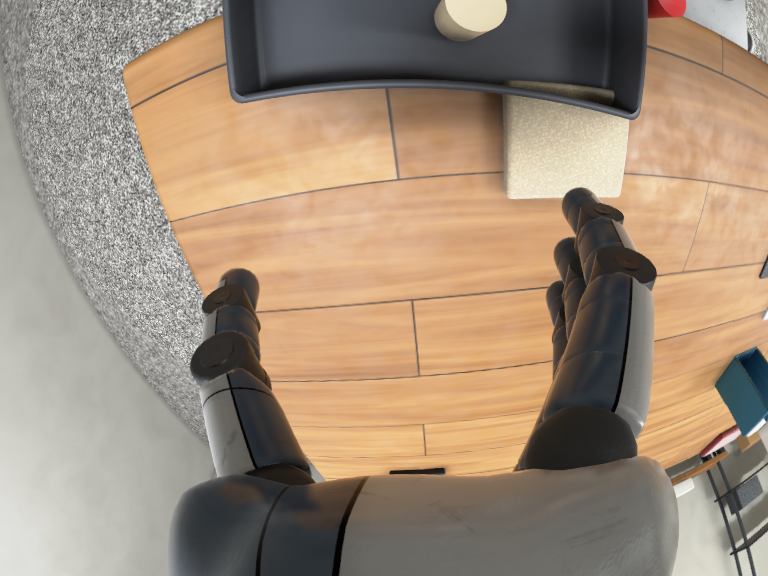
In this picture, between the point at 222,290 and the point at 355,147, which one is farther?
the point at 355,147

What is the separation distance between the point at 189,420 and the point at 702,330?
9.902 feet

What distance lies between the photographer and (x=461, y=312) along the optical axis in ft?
1.139

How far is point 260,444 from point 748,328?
85.8 cm

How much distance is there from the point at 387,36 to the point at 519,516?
0.868 ft

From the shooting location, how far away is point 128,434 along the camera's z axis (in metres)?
1.589

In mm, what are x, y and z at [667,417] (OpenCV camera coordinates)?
(709, 324, 543)

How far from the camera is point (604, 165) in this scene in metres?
0.222

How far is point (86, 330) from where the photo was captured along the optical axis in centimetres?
140.5

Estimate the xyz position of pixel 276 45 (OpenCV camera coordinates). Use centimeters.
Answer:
(-8.2, -18.6, 19.0)

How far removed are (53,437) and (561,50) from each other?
2.378 m

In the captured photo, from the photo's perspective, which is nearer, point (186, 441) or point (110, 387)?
point (110, 387)

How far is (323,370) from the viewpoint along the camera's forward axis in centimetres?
41.4

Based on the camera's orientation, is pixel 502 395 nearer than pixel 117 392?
Yes

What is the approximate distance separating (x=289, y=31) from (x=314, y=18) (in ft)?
0.071

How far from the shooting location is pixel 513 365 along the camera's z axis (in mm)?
400

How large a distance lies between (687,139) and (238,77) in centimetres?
41.7

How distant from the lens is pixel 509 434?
1.703 ft

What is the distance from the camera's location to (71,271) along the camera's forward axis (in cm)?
131.3

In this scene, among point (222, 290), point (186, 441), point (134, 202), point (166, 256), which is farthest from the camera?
point (186, 441)

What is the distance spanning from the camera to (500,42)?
18.4 cm

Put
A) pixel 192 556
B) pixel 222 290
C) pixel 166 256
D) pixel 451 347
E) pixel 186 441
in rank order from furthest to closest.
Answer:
pixel 186 441 > pixel 166 256 > pixel 451 347 > pixel 222 290 > pixel 192 556

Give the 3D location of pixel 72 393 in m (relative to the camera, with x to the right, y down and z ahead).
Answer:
(-1.845, 0.625, 1.208)
